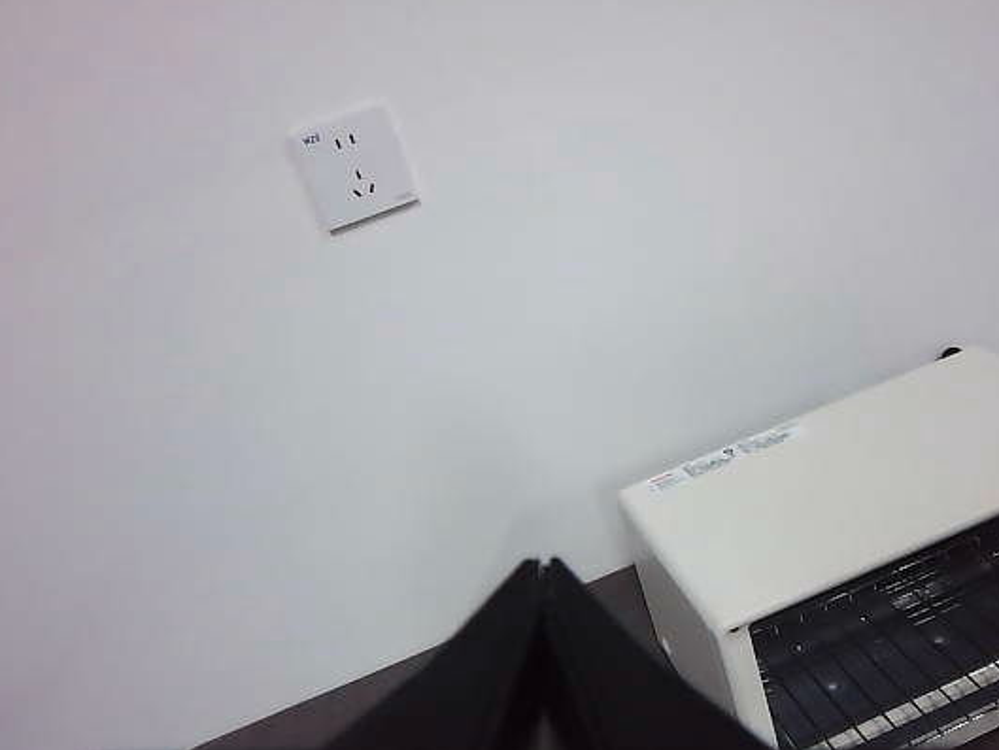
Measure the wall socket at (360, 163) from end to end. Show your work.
Physical size: about 8.9 cm
Edges: (306, 184), (402, 149)
Size in pixels = sqrt((402 - 306)^2 + (184 - 149)^2) = 102 px
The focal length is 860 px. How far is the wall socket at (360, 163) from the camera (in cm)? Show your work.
Depth = focal length * physical size / size in pixels = 860 * 8.9 / 102 = 75.0 cm
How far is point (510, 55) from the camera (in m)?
0.754
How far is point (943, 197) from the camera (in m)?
0.909
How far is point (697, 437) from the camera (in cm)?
94.6
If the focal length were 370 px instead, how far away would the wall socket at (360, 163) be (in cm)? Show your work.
Depth = focal length * physical size / size in pixels = 370 * 8.9 / 102 = 32.3 cm
